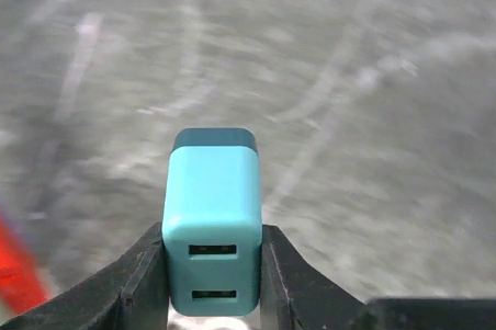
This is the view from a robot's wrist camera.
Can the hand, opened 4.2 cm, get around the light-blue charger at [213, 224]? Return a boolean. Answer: True
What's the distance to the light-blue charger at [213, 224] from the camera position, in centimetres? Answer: Depth: 12.0 cm.
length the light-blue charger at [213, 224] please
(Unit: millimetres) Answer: Roughly 55 mm at its longest.
